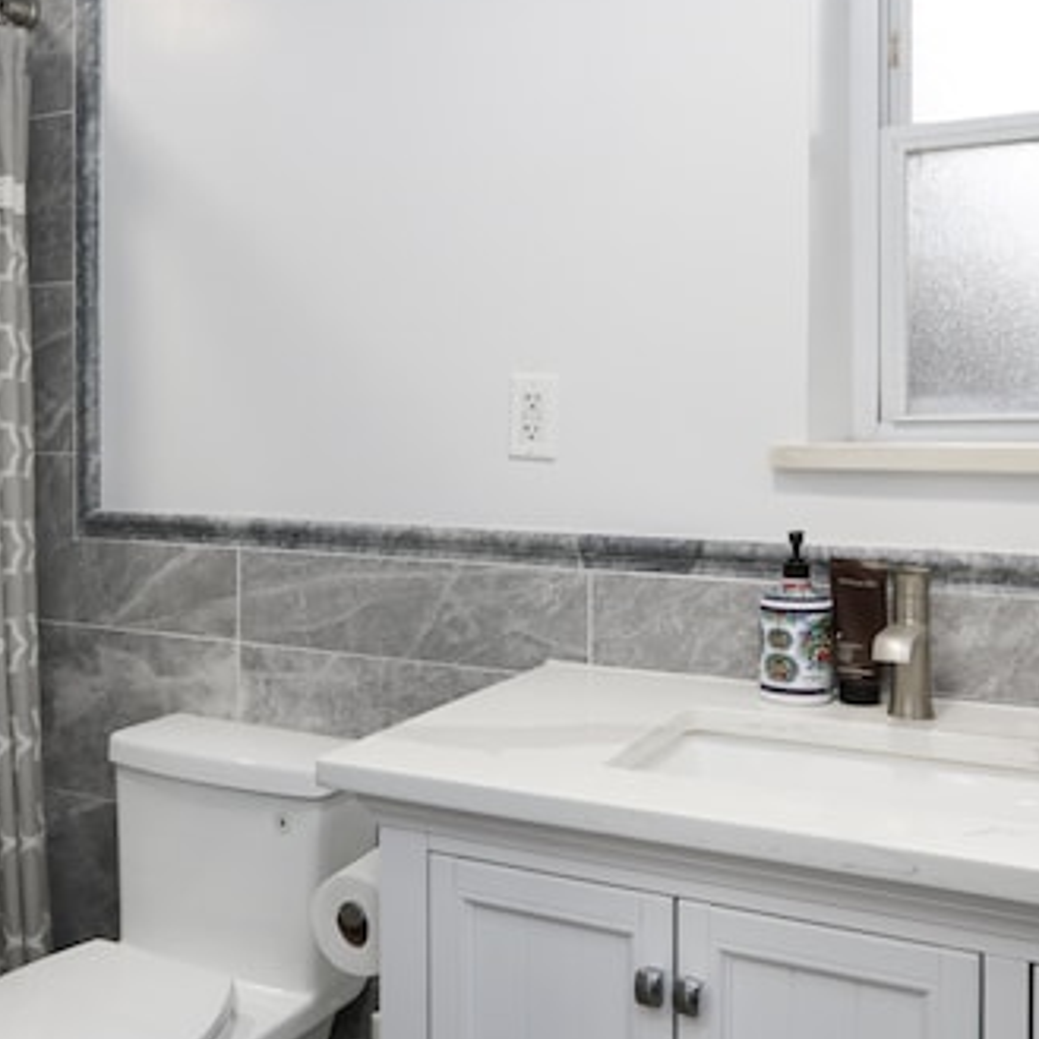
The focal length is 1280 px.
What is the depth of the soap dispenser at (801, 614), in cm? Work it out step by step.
Edge pixels: (797, 530), (796, 698)
True size ~ 20.2 cm
Size in the image = sqrt((797 - 796)**2 + (698 - 530)**2) = 168 px
Depth = focal length * true size / size in the image = 1280 * 20.2 / 168 = 153.9 cm
